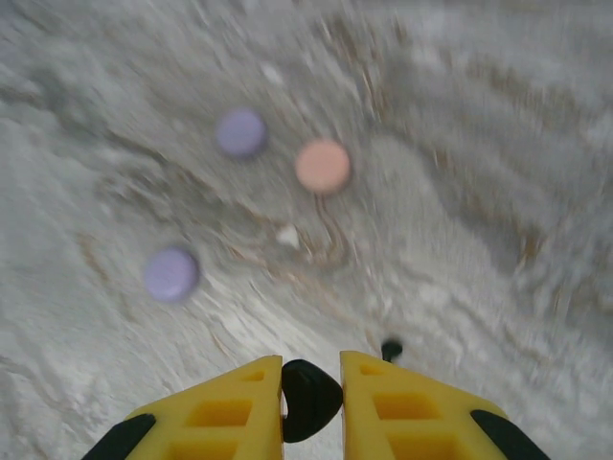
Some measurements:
Compute the depth of the surface at (x=594, y=397) in camera coordinates.
a) 22 inches
b) 10 inches
b
Straight-line distance, the surface at (x=209, y=277) to the surface at (x=365, y=275)?
a) 1 inch
b) 3 inches
c) 6 inches
c
What's the distance between the surface at (x=482, y=297) and the surface at (x=169, y=25)?
a) 5 inches
b) 18 inches
c) 11 inches
d) 7 inches
b
